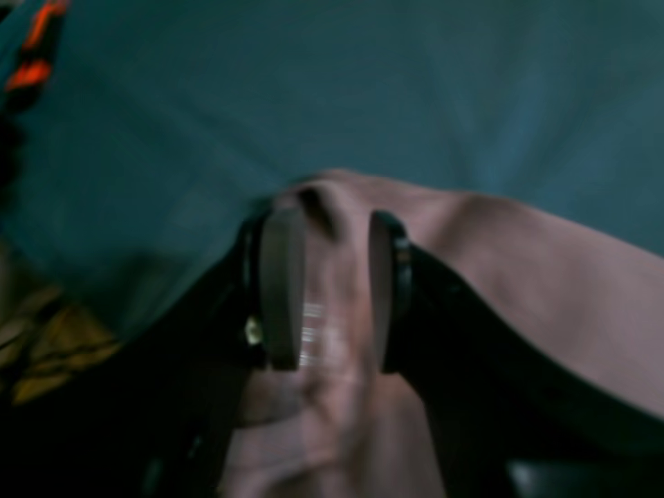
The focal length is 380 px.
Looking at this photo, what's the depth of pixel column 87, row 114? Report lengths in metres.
About 0.332 metres.
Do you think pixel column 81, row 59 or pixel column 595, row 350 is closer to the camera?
Pixel column 595, row 350.
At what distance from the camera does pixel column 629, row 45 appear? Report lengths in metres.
About 0.220 metres.
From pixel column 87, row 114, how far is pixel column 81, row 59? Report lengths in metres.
About 0.068 metres.
